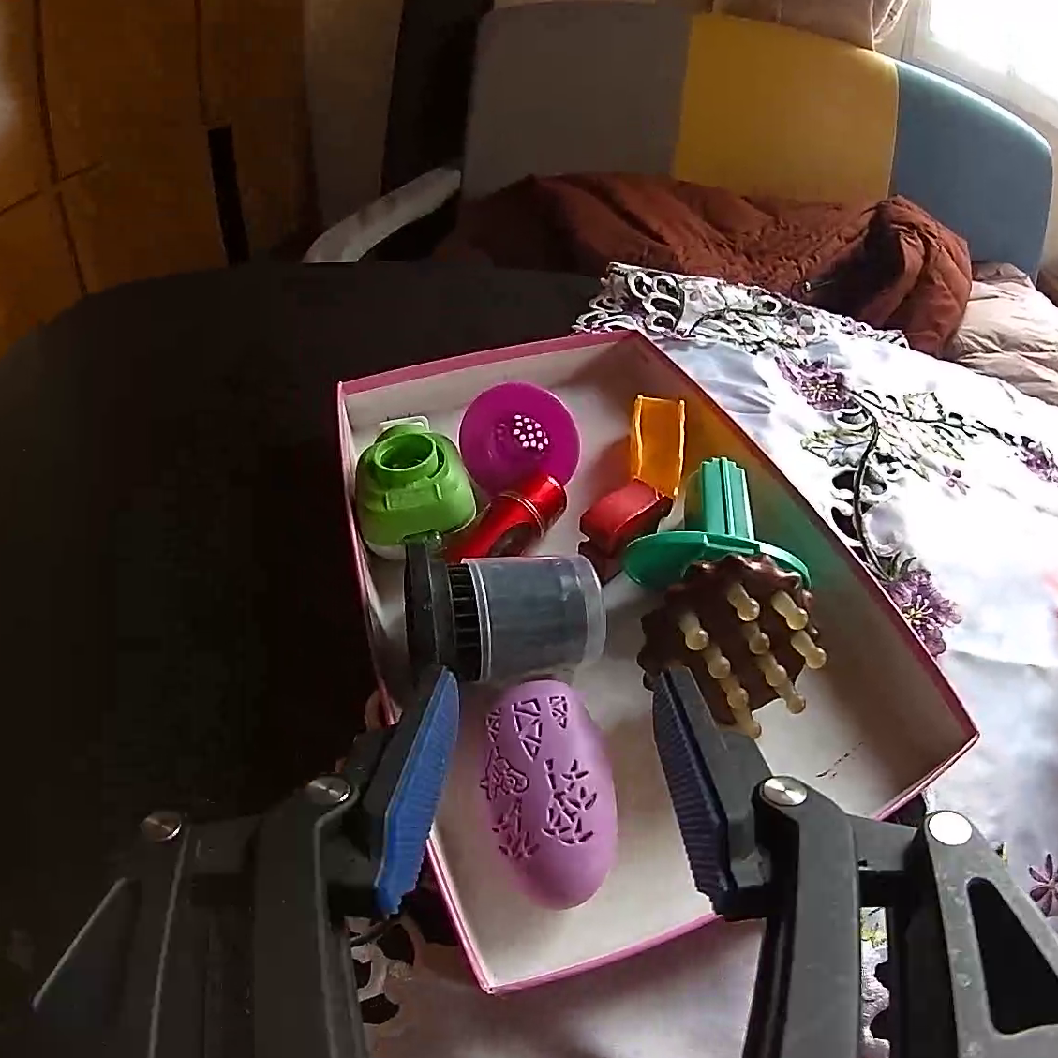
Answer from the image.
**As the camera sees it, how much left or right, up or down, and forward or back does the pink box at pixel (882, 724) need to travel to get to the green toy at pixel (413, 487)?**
left by 18.7 cm / up by 9.4 cm / forward by 3.7 cm

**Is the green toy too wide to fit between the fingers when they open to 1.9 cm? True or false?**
true

